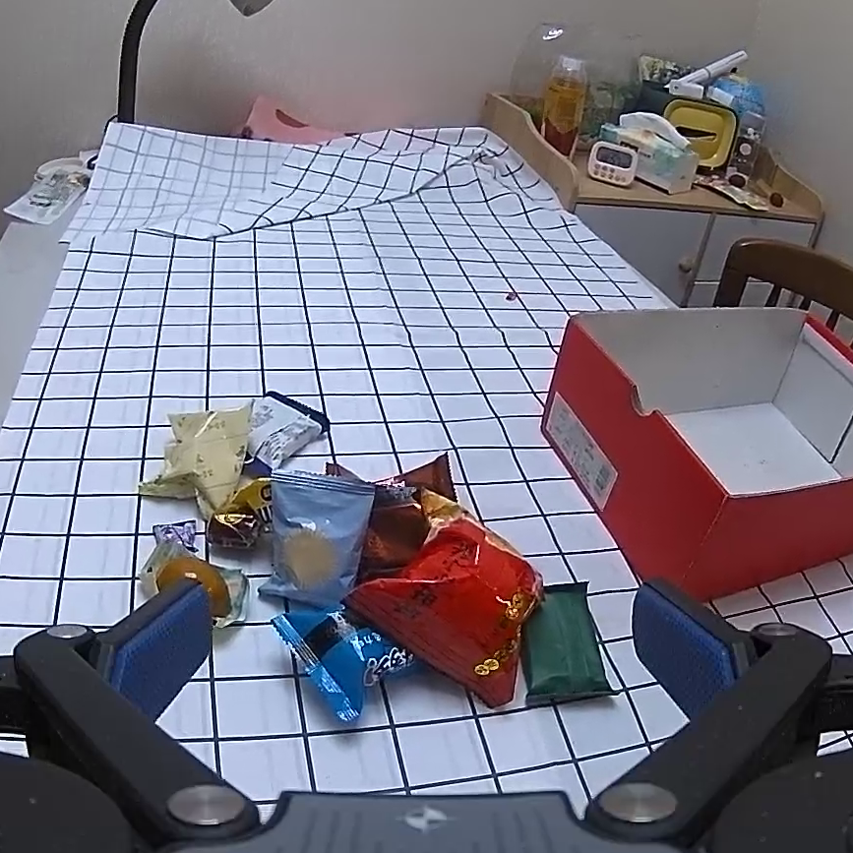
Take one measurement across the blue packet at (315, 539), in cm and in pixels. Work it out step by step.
Physical size ≈ 5.4 cm
Edge pixels: (272, 535), (362, 545)
Size in pixels = √((362 - 272)² + (545 - 535)²) = 91 px
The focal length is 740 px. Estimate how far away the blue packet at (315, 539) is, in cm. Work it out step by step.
Depth = focal length · physical size / size in pixels = 740 · 5.4 / 91 = 43.9 cm
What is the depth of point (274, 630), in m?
0.38
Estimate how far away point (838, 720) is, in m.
0.08
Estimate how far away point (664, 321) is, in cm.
59.0
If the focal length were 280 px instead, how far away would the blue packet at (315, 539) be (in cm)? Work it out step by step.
Depth = focal length · physical size / size in pixels = 280 · 5.4 / 91 = 16.6 cm
